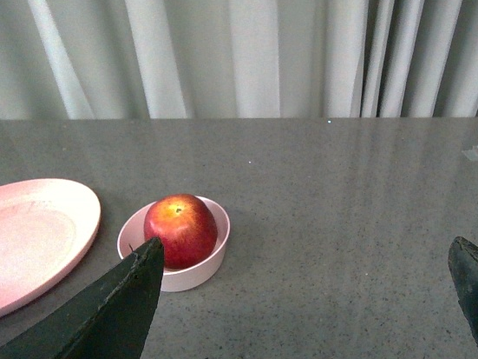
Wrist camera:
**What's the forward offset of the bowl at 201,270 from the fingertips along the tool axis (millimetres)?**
182 millimetres forward.

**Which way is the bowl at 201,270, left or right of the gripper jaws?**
The answer is left.

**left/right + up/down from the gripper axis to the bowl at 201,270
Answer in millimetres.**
It's 88 millimetres left and 202 millimetres down.

